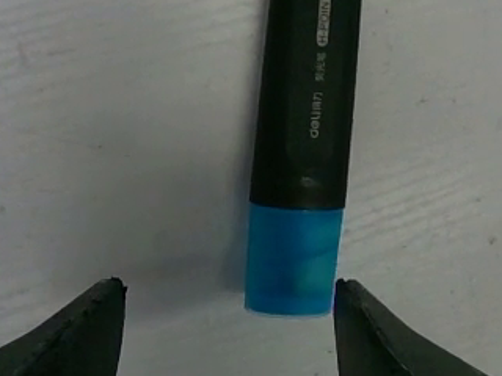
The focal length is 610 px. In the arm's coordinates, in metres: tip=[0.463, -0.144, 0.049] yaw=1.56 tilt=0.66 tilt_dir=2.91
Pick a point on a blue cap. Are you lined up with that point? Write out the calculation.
Blue cap: pixel (291, 243)
Going straight down, the gripper lands at: (222, 247)
Gap right in the picture ≈ 0.018 m
Gap up in the picture ≈ 0.004 m
Picture right, in the arm's axes = (cos(yaw), sin(yaw)) = (cos(1.56), sin(1.56)) = (0.011, 1.000)
Picture up, in the arm's axes = (-sin(yaw), cos(yaw)) = (-1.000, 0.011)
Move = gap right × picture right + gap up × picture up = 0.018 × (0.011, 1.000) + 0.004 × (-1.000, 0.011) = (-0.004, 0.018) m
Target = tip + move = (0.463, -0.144) + (-0.004, 0.018) = (0.459, -0.126) m
Length of the move = √((-0.004)² + 0.018²) = 0.018 m
Lined up (within 0.02 m)? 0.018 < 0.02, so yes
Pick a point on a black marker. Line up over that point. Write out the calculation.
Black marker: pixel (312, 33)
Going straight down, the gripper lands at: (222, 247)
Gap right in the picture ≈ 0.022 m
Gap up in the picture ≈ 0.061 m
Picture right, in the arm's axes = (cos(yaw), sin(yaw)) = (cos(1.56), sin(1.56)) = (0.011, 1.000)
Picture up, in the arm's axes = (-sin(yaw), cos(yaw)) = (-1.000, 0.011)
Move = gap right × picture right + gap up × picture up = 0.022 × (0.011, 1.000) + 0.061 × (-1.000, 0.011) = (-0.061, 0.023) m
Target = tip + move = (0.463, -0.144) + (-0.061, 0.023) = (0.402, -0.121) m
Length of the move = √((-0.061)² + 0.023²) = 0.065 m
Lined up to begin with (within 0.02 m)? 0.065 ≥ 0.02, so no
